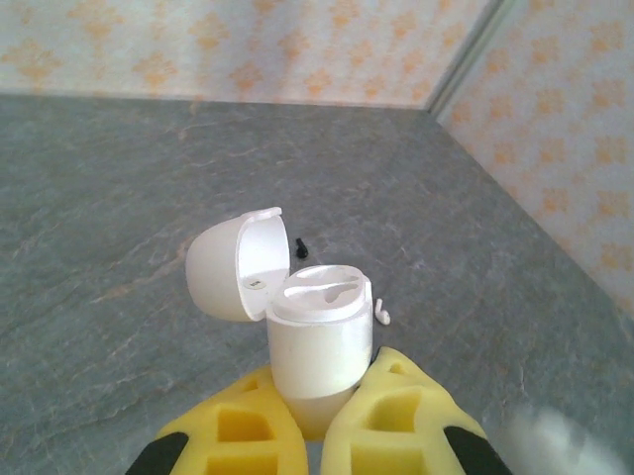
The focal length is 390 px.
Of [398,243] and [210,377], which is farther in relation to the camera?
[398,243]

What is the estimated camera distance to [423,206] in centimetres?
63.2

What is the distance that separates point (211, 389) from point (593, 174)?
0.734 m

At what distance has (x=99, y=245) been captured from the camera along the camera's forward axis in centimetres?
38.2

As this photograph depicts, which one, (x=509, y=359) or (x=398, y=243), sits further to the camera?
(x=398, y=243)

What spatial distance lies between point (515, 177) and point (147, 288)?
0.746 metres

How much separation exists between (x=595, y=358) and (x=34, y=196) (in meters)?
0.725

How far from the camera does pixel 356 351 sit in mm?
76

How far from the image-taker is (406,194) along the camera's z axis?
2.088ft

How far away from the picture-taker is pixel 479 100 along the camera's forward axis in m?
0.842

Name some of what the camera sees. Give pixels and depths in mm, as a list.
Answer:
- white charging case (319,341): 71 mm
- black earbud (302,251): 463 mm
- white earbud (381,315): 441 mm
- lid (230,268): 69 mm

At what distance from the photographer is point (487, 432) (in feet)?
1.309

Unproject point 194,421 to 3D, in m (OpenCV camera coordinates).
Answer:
(-0.020, 0.031, 0.066)

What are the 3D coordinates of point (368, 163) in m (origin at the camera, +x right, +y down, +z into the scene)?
(0.094, -0.126, 0.658)

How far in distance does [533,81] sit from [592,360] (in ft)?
1.713

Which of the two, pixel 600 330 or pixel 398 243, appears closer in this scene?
pixel 398 243

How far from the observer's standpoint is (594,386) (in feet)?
1.643

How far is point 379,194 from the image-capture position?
61.0cm
